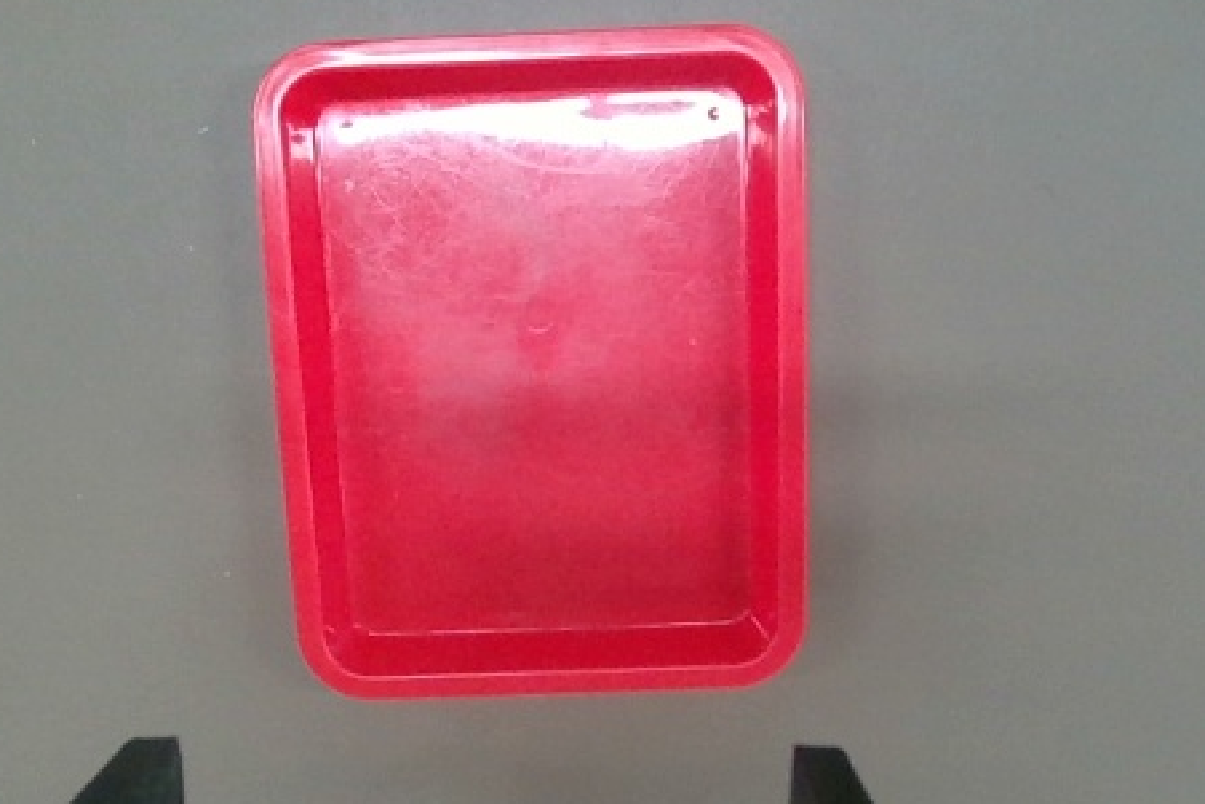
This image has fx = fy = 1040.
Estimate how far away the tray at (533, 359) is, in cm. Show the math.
True size ≈ 32.9 cm
Edge pixels: (526, 37), (553, 690)
Size in pixels = √((553 − 526)² + (690 − 37)²) = 654 px
Depth = focal length × true size ÷ size in pixels = 1040 × 32.9 ÷ 654 = 52.3 cm
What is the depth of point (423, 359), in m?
0.54
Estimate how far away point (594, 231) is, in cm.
52.9
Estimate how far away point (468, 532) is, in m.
0.56
